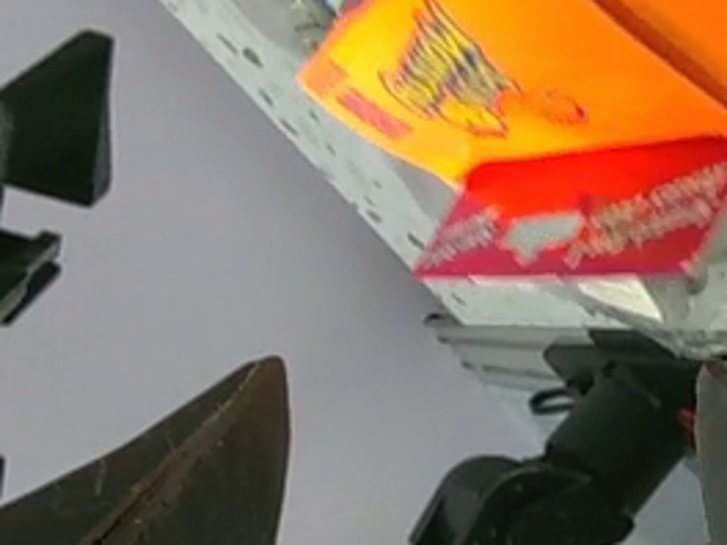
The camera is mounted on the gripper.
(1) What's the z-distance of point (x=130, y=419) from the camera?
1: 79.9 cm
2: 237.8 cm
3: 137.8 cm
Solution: 1: 79.9 cm
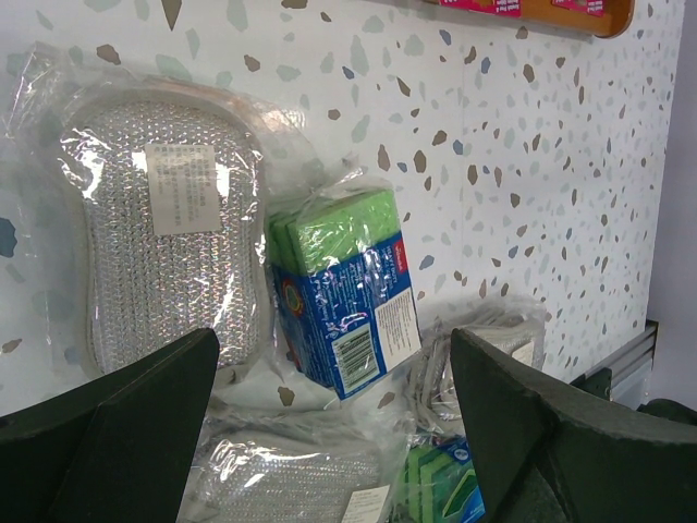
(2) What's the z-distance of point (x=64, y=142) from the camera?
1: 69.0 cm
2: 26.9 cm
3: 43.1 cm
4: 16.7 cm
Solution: 4: 16.7 cm
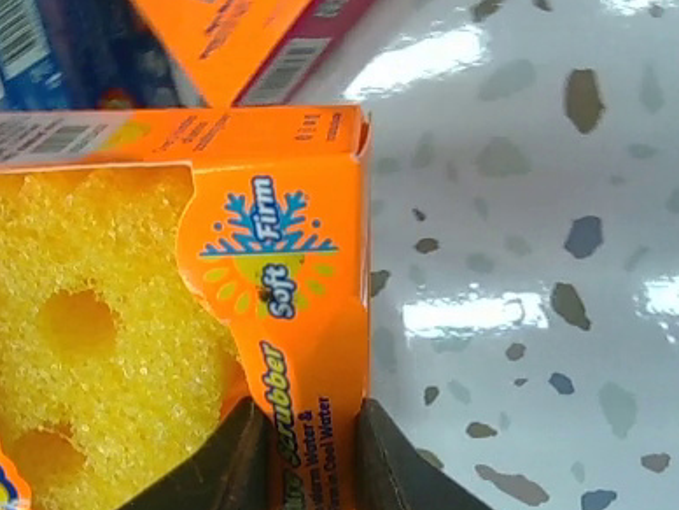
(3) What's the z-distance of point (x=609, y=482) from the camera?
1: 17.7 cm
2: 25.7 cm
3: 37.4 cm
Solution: 2: 25.7 cm
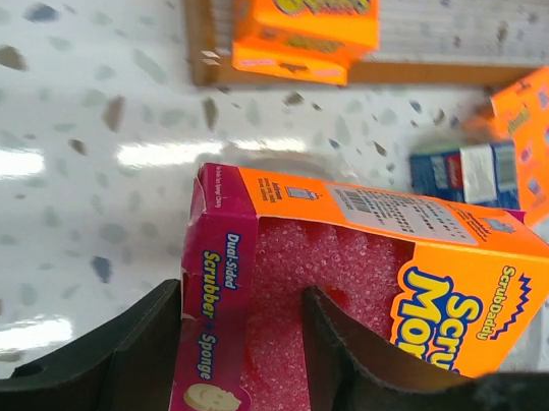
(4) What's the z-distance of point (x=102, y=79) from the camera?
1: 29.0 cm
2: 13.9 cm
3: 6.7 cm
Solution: 1: 29.0 cm
